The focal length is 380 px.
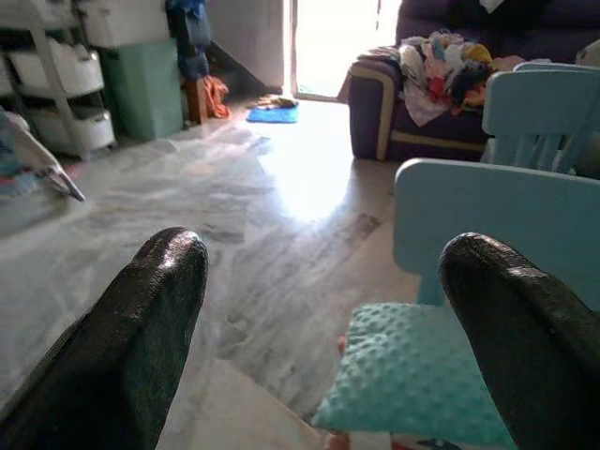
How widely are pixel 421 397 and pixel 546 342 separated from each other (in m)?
0.46

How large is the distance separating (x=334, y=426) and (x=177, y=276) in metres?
0.47

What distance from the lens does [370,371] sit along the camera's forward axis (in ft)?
1.66

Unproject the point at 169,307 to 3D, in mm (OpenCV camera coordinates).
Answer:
(-27, 17, 76)

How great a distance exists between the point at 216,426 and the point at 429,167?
774 millimetres

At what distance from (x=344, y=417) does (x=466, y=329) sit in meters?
0.44

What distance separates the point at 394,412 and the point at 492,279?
1.463 feet

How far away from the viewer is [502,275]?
0.08 meters

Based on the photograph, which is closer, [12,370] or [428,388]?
[428,388]

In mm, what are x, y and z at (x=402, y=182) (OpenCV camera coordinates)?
(153, -64, 600)

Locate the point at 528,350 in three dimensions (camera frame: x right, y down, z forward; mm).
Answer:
(42, 24, 71)

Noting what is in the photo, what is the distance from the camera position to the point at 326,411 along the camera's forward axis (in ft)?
1.61

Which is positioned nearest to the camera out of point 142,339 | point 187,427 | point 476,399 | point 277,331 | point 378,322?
point 142,339

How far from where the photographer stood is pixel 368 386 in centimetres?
49.3

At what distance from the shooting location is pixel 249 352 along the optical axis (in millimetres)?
1093

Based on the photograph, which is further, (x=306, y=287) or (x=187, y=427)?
(x=306, y=287)

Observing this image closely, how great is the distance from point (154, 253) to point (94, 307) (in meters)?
0.02

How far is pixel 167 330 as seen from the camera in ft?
0.24

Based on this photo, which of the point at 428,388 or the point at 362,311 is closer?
the point at 428,388

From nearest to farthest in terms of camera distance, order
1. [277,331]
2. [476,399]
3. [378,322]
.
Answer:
1. [476,399]
2. [378,322]
3. [277,331]

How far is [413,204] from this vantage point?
605 mm

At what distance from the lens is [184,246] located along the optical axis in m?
0.09

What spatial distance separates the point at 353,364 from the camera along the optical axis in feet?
1.75
